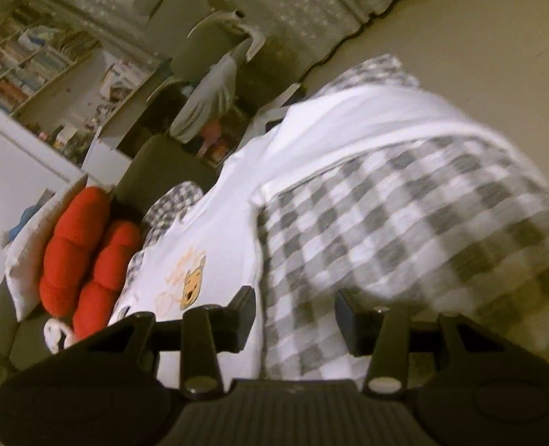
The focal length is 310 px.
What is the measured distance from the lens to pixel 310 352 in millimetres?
174

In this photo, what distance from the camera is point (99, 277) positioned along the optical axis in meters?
0.648

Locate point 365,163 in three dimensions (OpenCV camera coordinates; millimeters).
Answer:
(69, -45, 227)

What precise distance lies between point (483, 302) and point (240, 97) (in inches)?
61.36

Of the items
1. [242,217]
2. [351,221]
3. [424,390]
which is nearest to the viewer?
[424,390]

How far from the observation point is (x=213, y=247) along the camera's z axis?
1.141 feet

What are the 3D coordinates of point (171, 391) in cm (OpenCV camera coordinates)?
(-2.1, 3.4, 5.4)

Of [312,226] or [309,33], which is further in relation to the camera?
[309,33]

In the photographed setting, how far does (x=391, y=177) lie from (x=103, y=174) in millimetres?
1398

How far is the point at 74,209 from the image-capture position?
2.148ft

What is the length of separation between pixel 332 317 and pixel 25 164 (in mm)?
1643

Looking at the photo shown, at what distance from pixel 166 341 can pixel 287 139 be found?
28.8cm

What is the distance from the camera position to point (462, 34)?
0.808 m

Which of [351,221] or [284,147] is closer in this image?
[351,221]

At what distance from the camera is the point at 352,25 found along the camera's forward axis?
1.410m

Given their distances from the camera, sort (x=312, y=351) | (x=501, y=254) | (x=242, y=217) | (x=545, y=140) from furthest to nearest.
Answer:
(x=545, y=140) > (x=242, y=217) > (x=312, y=351) > (x=501, y=254)

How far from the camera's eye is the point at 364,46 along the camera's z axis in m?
1.335

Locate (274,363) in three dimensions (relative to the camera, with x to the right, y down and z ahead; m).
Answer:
(-0.001, 0.092, 0.191)

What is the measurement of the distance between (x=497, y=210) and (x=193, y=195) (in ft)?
2.202

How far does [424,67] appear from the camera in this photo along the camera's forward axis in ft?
2.931

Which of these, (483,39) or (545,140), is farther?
(483,39)

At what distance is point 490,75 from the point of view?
0.652 metres

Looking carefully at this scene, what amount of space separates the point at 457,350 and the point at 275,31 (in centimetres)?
178.5
